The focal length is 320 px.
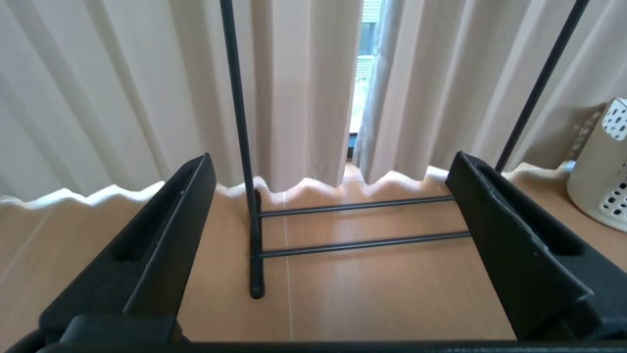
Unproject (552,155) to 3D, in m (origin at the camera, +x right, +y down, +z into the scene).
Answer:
(0.929, -0.080, 1.230)

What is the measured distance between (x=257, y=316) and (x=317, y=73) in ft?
2.30

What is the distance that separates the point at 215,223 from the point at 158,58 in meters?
0.54

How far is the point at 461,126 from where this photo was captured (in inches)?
43.97

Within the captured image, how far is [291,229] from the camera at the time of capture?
106.9 cm

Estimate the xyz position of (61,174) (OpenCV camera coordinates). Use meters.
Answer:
(-0.884, -0.007, 1.127)

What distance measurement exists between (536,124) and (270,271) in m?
1.03

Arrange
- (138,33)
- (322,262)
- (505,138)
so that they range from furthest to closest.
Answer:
(505,138) > (322,262) > (138,33)

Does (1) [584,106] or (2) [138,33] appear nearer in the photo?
(2) [138,33]

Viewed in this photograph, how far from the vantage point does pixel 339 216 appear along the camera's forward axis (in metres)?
1.12

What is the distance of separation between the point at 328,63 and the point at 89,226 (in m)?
0.98

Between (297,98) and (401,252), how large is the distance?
575 mm

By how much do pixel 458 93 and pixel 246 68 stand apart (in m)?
0.69

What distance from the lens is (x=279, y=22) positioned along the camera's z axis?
0.81 metres

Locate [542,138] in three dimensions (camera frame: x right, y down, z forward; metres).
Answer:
(0.878, -0.142, 1.212)

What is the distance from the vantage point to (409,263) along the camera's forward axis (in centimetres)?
97.1

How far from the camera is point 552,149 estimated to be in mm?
1218

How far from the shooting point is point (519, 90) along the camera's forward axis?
1072 mm

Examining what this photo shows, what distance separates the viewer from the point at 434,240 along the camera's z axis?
1037 mm

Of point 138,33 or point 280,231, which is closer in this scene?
point 138,33

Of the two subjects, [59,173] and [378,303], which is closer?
[378,303]

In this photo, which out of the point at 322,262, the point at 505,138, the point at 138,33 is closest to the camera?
the point at 138,33

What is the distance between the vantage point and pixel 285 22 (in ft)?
2.68
